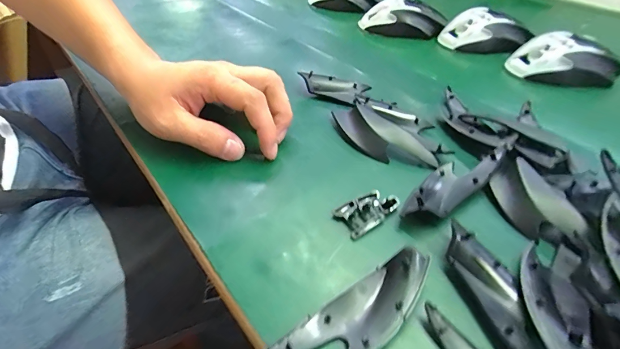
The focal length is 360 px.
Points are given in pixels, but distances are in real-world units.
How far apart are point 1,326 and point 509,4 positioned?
85.8 cm

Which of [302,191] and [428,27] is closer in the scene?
[302,191]

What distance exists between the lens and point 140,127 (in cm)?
30.8

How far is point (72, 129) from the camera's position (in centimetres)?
43.5

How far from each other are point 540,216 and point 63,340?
1.326 feet

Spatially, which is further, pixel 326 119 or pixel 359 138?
pixel 326 119

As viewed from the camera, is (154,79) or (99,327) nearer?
(154,79)

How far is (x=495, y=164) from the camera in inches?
10.54

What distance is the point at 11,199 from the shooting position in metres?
0.320

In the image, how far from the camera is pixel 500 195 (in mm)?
257

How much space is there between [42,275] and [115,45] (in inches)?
8.67

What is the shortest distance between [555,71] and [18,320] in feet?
1.837

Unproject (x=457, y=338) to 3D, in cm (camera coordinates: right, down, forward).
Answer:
(7.5, 8.4, 18.8)

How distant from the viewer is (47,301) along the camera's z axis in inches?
12.05

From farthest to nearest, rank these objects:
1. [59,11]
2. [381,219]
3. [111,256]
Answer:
[111,256] → [59,11] → [381,219]

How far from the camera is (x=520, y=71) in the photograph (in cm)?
40.3

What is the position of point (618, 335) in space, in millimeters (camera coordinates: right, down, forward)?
(144, 75, 176)

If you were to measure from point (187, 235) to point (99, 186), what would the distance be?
0.830 ft

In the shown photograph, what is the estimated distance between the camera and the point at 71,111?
17.49 inches

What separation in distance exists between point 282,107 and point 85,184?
0.936ft

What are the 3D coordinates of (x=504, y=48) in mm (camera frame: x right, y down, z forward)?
(239, -155, 454)

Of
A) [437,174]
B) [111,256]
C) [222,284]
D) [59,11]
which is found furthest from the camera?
[111,256]

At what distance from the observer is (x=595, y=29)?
0.558m
